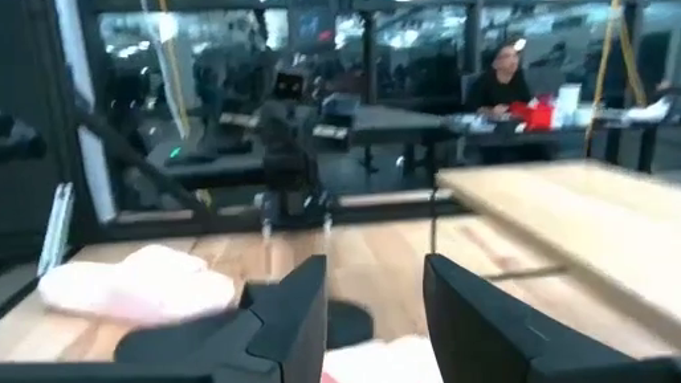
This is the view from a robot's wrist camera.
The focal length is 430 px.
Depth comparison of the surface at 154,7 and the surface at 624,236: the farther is the surface at 154,7.
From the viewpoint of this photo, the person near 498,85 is 3.6 m away.
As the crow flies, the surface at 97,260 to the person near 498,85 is 3.5 m.
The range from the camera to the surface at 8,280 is 0.6 m.
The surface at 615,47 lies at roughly 3.6 m from the camera.
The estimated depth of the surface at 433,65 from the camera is 3.6 m.
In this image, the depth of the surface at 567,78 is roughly 3.7 m.
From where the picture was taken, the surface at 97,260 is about 0.7 m away.
